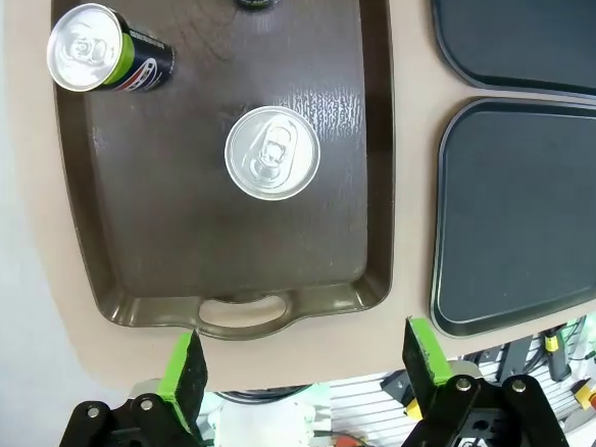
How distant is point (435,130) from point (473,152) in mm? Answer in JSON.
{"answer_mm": 47}
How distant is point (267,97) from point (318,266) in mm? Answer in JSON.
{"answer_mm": 164}
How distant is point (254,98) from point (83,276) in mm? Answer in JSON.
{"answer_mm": 250}
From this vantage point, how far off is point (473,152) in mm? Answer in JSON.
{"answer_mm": 329}
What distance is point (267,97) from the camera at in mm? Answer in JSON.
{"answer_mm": 297}
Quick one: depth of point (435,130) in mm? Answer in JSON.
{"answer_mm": 320}
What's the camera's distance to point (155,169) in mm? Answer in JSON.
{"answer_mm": 309}
